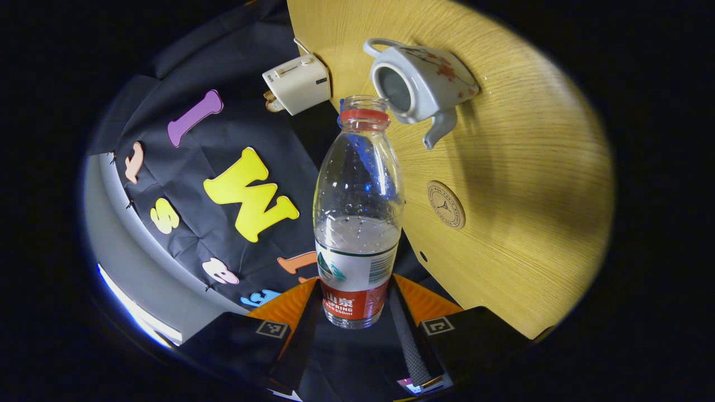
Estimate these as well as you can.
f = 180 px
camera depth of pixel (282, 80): 11.6 inches.
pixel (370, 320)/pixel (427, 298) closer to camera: Pixel (427, 298).
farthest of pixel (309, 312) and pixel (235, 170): Pixel (235, 170).
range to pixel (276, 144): 22.2 inches.
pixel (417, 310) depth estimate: 3.4 inches.
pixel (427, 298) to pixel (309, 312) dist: 3.0 inches.
